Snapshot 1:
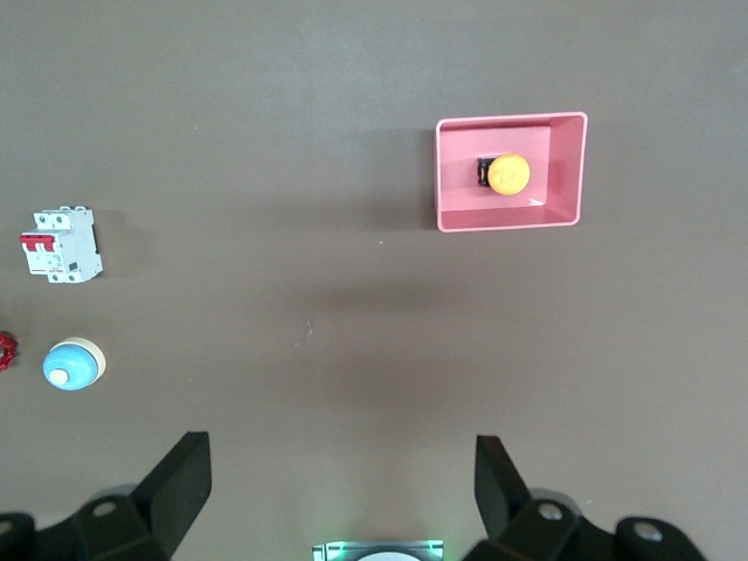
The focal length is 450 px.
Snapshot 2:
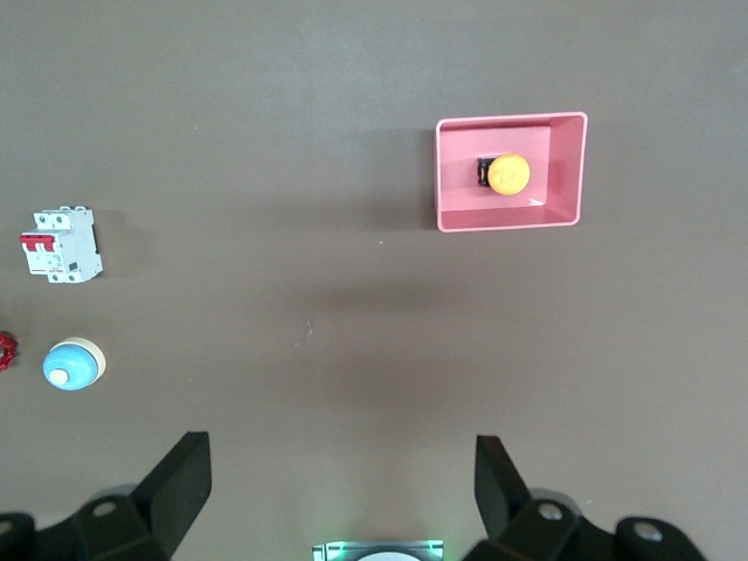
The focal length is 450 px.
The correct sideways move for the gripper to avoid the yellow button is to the left.
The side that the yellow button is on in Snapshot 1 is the right.
